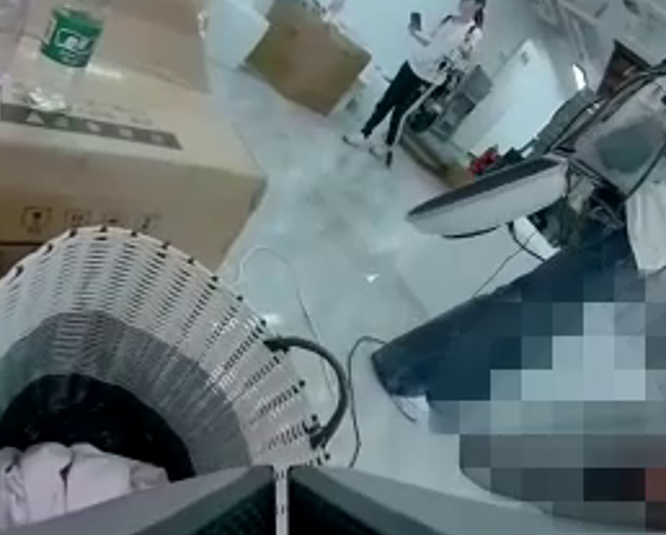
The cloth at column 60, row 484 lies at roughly 34.9 cm from the camera.
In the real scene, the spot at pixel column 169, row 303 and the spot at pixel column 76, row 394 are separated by 23.6 cm, point to point.
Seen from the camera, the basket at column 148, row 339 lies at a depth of 49.5 cm.
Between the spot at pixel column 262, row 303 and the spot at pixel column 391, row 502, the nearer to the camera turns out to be the spot at pixel column 391, row 502.
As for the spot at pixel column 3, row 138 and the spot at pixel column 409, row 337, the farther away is the spot at pixel column 409, row 337.
